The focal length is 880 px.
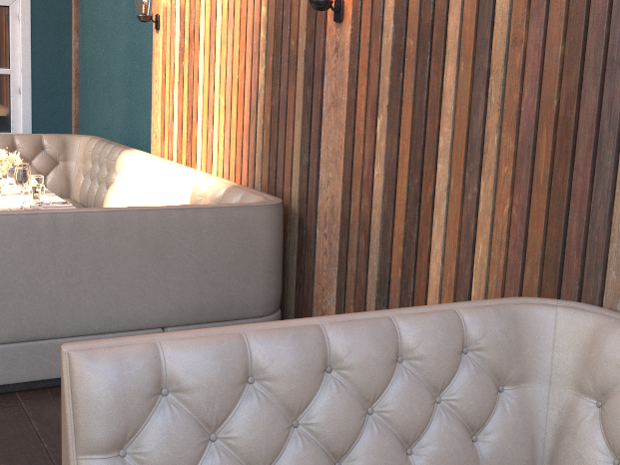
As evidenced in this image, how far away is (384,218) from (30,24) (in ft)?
19.9

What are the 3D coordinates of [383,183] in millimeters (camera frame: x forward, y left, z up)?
(4061, -340, 227)

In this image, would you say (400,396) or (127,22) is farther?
(127,22)

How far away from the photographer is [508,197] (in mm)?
3304

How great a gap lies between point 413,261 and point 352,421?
4.98ft

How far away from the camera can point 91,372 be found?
2137 mm

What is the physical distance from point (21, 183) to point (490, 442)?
3361 mm

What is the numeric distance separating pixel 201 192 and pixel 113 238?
4.37ft

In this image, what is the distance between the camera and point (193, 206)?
440cm

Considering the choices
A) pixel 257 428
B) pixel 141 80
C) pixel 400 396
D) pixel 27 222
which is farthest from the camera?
pixel 141 80

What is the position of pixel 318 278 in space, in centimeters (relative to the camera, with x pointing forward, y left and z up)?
(467, -5, -25)

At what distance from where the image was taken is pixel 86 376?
2133 mm

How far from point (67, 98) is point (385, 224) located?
19.7 feet

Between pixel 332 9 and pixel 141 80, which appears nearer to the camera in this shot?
pixel 332 9

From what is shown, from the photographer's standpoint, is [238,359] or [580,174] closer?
[238,359]

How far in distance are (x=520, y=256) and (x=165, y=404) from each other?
5.18 ft

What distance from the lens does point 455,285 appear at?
3.63 meters

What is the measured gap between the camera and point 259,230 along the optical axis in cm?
458

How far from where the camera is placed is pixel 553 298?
123 inches

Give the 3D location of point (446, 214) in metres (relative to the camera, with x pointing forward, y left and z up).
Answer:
(3.66, -0.57, 0.08)

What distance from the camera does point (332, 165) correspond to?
448 cm

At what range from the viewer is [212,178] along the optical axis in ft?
18.1

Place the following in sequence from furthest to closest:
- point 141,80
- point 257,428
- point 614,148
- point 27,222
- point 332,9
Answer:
point 141,80 > point 332,9 > point 27,222 > point 614,148 > point 257,428
